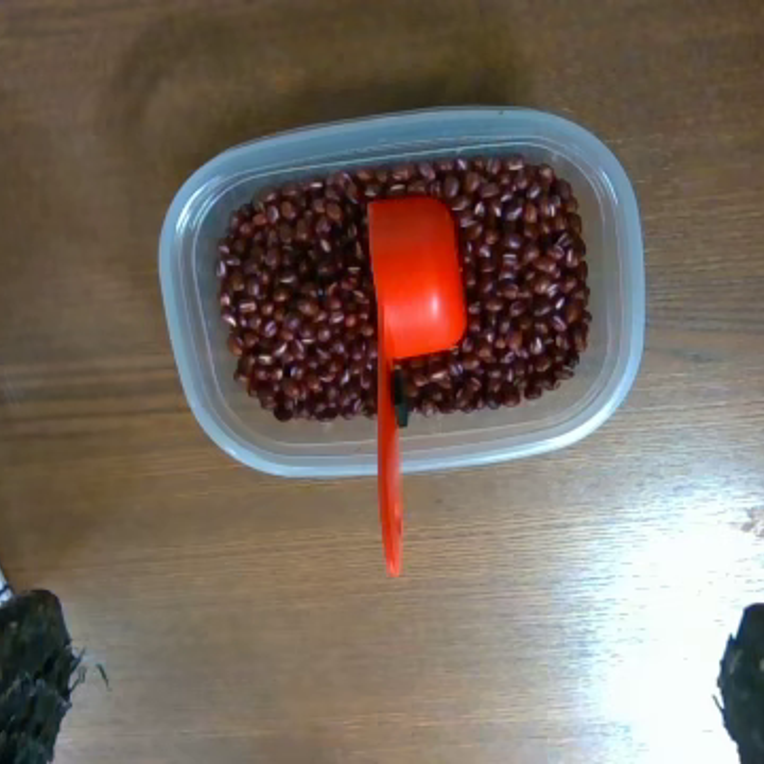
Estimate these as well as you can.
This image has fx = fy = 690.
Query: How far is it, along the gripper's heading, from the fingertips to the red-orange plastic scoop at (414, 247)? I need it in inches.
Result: 6.2 in from the fingertips.
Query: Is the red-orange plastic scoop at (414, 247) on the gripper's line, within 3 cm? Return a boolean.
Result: true
